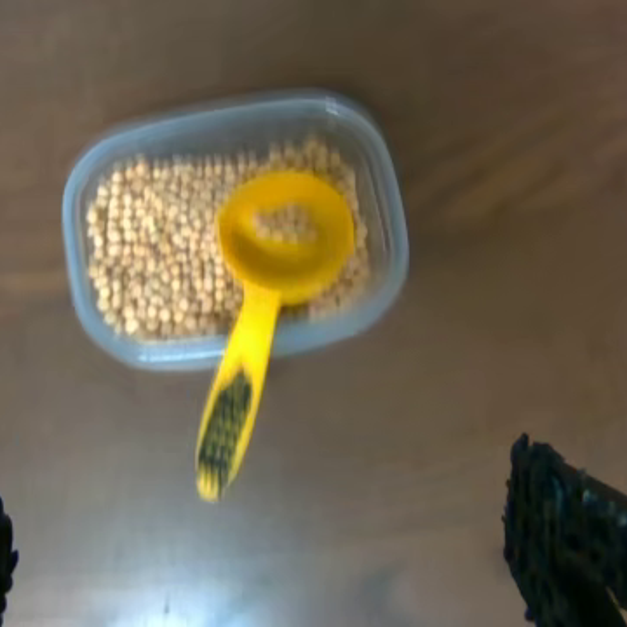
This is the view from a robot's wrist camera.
In the wrist camera's image, what's the vertical gap between the container at (235, 124) and the gripper's pointing direction?
Up 39 millimetres
Is the yellow scoop inside 460 millimetres of the manipulator's finger tips? (yes/no)
Yes
How much farther forward along the approach axis is the container at (235, 124) than the fingertips?
Around 216 millimetres
